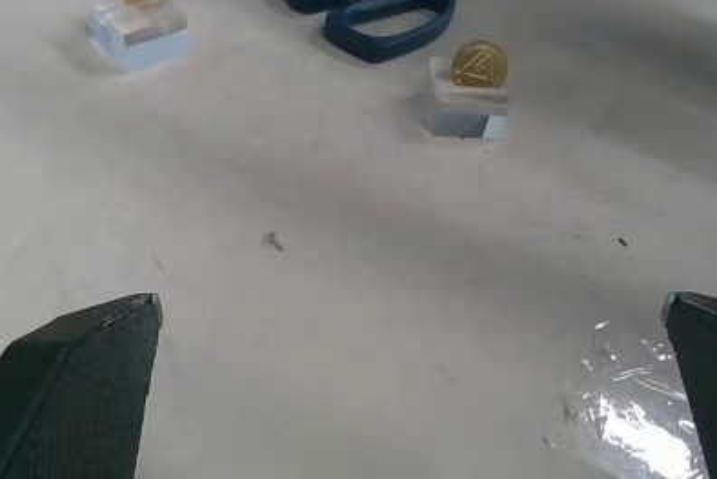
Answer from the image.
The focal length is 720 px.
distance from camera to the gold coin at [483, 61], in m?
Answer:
Approx. 0.292 m
